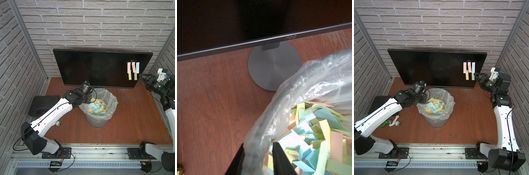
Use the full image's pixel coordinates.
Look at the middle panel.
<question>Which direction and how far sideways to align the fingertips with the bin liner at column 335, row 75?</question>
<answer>Close to 0.081 metres right.</answer>
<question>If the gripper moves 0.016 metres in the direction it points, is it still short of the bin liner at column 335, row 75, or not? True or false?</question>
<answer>True.</answer>
